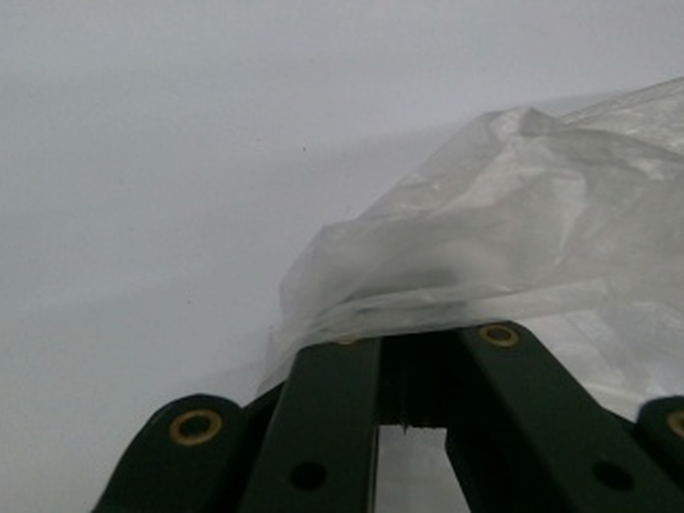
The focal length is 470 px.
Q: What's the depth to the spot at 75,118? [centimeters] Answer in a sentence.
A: Relative to the camera, the spot at 75,118 sits at a depth of 12.1 centimeters.
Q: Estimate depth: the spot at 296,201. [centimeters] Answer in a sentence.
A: From the viewpoint of this photo, the spot at 296,201 is 12.1 centimeters away.
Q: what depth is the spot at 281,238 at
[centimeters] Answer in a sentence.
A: The distance between the lens and the spot at 281,238 is 11.6 centimeters.
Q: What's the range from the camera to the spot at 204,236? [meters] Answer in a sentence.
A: From the viewpoint of this photo, the spot at 204,236 is 0.113 meters away.
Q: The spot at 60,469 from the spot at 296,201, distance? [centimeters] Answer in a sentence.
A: The actual distance between the spot at 60,469 and the spot at 296,201 is close to 7.7 centimeters.
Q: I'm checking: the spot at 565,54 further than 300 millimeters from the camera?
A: Nope
